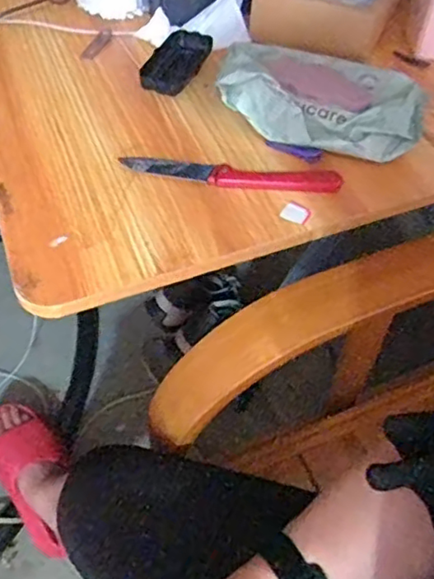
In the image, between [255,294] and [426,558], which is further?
[255,294]

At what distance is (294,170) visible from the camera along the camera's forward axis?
22.63 inches

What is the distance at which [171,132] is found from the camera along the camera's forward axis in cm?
60.3

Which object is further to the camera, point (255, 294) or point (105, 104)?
point (255, 294)

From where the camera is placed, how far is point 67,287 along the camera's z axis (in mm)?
479

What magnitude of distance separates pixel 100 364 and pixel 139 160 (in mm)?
648

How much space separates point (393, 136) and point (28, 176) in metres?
0.347

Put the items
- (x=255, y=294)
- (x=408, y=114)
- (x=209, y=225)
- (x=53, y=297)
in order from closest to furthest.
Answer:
(x=53, y=297), (x=209, y=225), (x=408, y=114), (x=255, y=294)

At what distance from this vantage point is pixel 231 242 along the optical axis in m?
0.516

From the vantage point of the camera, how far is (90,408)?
1.135m

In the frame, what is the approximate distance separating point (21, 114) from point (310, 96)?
29.9cm

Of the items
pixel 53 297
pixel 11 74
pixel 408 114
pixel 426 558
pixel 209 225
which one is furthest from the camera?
pixel 11 74

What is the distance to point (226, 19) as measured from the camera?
69.1 centimetres

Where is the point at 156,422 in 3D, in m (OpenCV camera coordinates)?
(-0.067, 0.143, 0.689)

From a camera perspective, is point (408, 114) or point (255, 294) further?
point (255, 294)

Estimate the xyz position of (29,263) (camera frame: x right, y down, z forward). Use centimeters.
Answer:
(-15.3, -2.1, 48.9)

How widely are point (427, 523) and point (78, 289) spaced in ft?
0.959

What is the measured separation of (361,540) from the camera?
0.429 m

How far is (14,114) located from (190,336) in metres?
0.577

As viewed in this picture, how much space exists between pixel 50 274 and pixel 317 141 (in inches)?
10.95

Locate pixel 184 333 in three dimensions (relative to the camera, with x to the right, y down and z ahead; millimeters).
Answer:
(-58, 74, 1098)

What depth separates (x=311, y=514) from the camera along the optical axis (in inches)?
17.50

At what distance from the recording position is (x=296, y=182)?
1.844 ft
